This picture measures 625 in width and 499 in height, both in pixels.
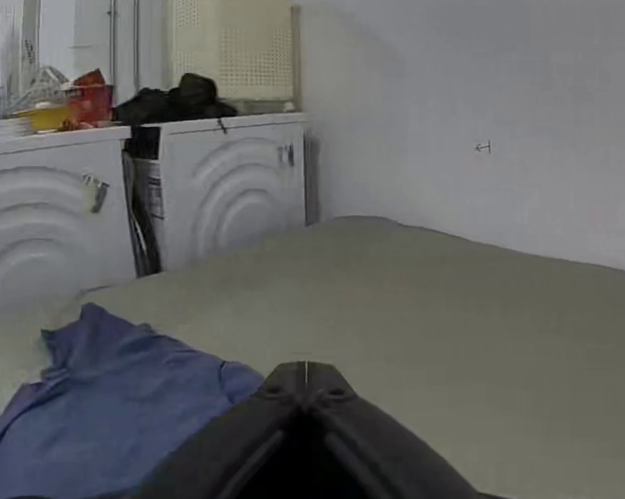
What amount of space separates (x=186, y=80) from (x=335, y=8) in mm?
604

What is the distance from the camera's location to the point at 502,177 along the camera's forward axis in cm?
105.3

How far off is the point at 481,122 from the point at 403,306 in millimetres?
631

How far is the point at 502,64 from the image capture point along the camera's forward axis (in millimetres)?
954

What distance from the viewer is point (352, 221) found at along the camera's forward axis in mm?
1293

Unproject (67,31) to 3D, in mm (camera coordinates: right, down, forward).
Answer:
(-1122, -943, 1427)

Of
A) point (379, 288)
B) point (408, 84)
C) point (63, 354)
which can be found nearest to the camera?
point (63, 354)

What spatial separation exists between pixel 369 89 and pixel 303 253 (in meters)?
0.621

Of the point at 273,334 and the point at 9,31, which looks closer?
the point at 273,334

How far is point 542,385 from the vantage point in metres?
0.492

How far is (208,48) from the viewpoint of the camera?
3.577ft

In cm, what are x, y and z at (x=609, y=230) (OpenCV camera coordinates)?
(77.7, -2.2, 88.1)

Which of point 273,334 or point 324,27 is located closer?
point 273,334

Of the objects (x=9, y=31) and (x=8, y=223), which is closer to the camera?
(x=8, y=223)

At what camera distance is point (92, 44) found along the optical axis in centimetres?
144.6

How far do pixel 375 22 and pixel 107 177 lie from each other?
37.47 inches

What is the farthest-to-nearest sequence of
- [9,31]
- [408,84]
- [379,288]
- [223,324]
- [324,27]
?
[9,31], [324,27], [408,84], [379,288], [223,324]

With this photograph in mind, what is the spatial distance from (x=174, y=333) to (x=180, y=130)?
55.2cm

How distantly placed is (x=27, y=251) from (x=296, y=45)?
1173mm

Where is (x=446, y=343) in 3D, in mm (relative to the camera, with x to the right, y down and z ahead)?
(211, 155, 619)

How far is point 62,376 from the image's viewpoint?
0.510 metres

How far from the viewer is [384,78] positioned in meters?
1.210

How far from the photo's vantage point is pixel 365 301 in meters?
0.771
